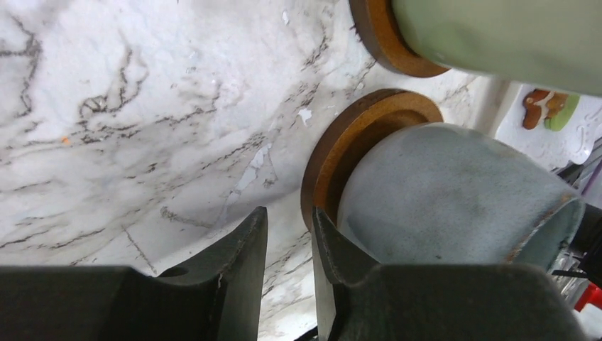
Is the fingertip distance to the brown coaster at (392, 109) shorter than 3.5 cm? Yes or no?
no
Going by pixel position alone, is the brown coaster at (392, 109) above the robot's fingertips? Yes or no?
yes
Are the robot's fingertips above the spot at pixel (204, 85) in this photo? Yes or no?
no
